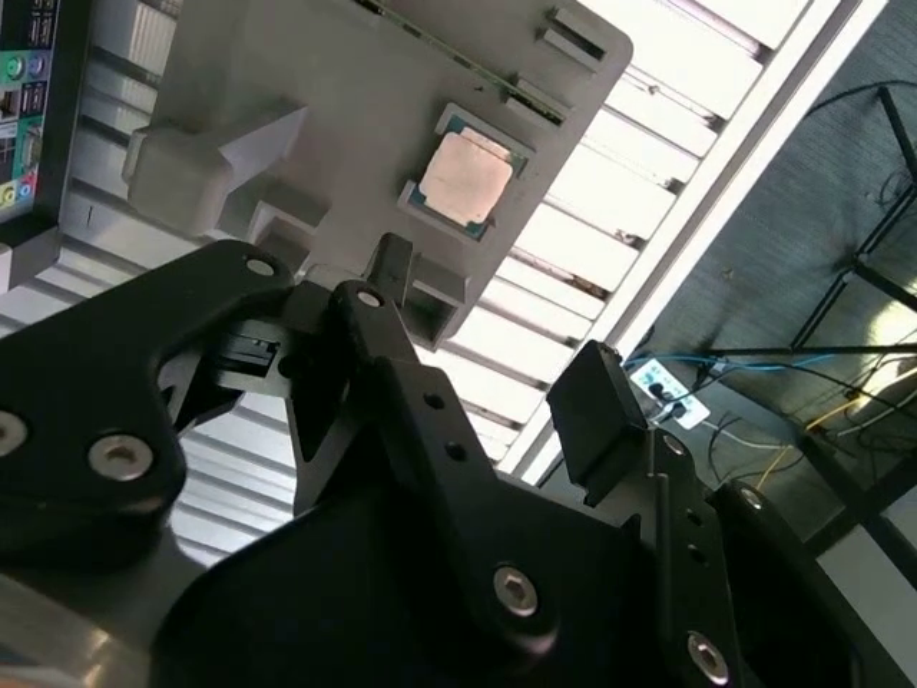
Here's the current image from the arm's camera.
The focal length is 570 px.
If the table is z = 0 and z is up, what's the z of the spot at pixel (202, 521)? Its height is 0.0 cm.
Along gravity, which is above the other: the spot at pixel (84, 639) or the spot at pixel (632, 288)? It's the spot at pixel (84, 639).
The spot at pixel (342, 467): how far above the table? Its height is 26.4 cm.
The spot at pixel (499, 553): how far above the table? It's 29.2 cm up.
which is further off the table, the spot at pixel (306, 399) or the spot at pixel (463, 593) The spot at pixel (463, 593) is higher.
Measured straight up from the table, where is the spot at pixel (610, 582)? It's 28.5 cm up.
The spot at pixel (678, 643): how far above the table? Its height is 29.8 cm.
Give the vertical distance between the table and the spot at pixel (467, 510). It's 28.6 cm up.
